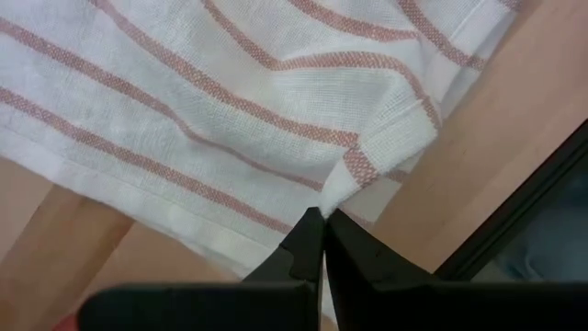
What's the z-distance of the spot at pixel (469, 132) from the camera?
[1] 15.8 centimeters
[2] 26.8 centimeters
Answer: 1
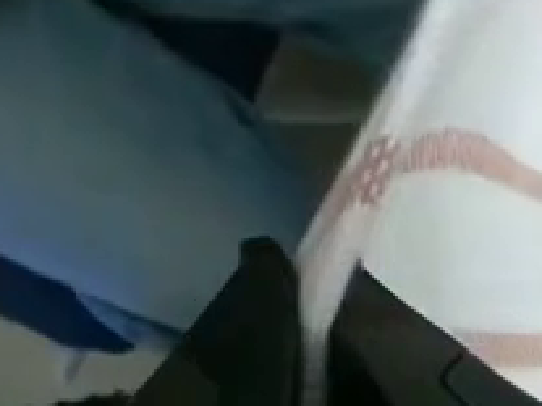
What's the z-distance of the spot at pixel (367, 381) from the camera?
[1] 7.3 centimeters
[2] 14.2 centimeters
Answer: 1
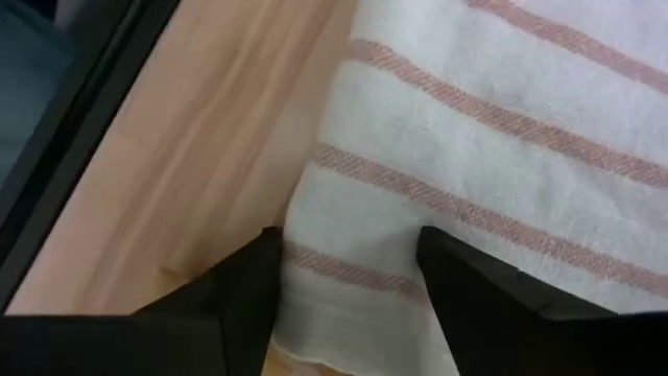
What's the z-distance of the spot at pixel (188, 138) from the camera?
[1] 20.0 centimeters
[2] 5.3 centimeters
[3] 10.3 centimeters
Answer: 3
